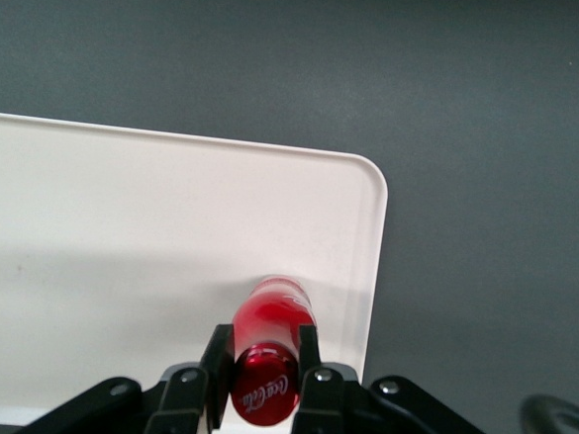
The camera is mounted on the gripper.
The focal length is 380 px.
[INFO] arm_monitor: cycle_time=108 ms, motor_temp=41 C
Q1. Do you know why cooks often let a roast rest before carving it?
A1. Resting helps the meat hold on to its juices, so less runs out when it's cut.

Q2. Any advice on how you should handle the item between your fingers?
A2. Hold it firmly enough that it doesn't slip, but don't squeeze so hard that it gets crushed.

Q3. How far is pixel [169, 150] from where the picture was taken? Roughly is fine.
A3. 32 cm

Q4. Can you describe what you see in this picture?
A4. Two black gripper fingers are around a red Coca-Cola bottle over a white tray with rounded corners, which sits on a plain dark grey surface.

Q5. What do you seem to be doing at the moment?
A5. Picking up or placing a bottle

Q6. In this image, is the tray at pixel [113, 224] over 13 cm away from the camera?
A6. yes

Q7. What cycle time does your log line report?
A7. 108 ms

